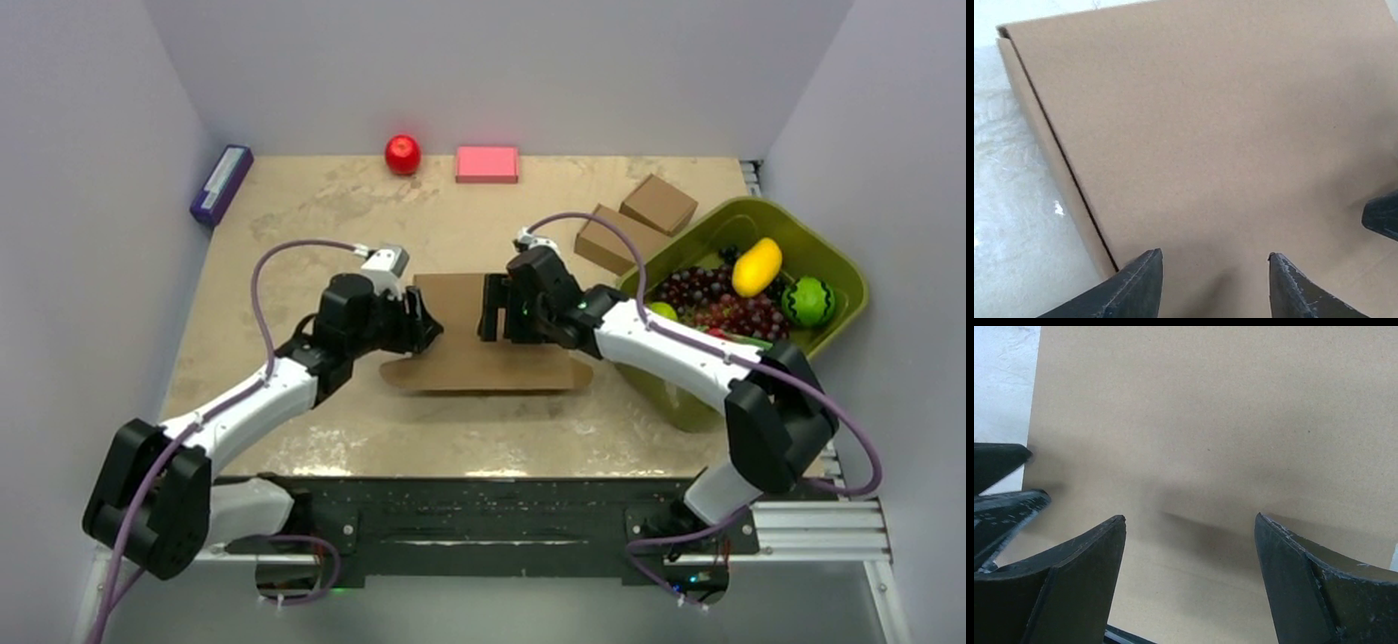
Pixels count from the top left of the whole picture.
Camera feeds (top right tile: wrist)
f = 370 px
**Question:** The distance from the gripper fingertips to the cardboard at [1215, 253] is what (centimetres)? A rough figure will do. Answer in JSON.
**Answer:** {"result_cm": 2}

